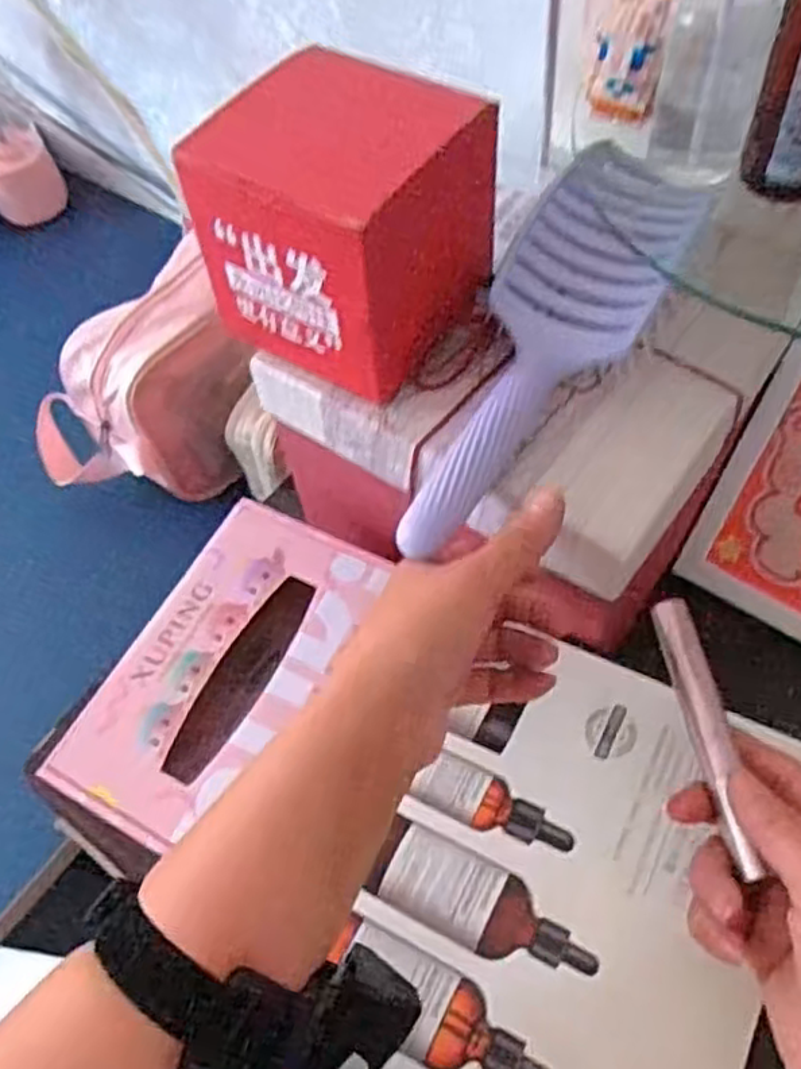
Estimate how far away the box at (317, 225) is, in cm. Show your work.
Opposite edges: (339, 52), (339, 388)
Actual span parallel to the image plane ≈ 15.2 cm
Span in the image = 388 - 52 = 336 px
Focal length ≈ 850 px
Depth = focal length * actual span / span in the image = 850 * 15.2 / 336 = 38.5 cm
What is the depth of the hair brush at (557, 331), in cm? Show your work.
Opposite edges: (642, 161), (420, 561)
Actual span parallel to the image plane ≈ 20.9 cm
Span in the image = sqrt((642 - 420)^2 + (561 - 161)^2) = 457 px
Depth = focal length * actual span / span in the image = 850 * 20.9 / 457 = 38.9 cm
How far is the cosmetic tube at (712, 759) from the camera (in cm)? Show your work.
Opposite edges: (666, 599), (759, 883)
Actual span parallel to the image plane ≈ 12.0 cm
Span in the image = sqrt((759 - 666)^2 + (883 - 599)^2) = 299 px
Depth = focal length * actual span / span in the image = 850 * 12.0 / 299 = 34.1 cm
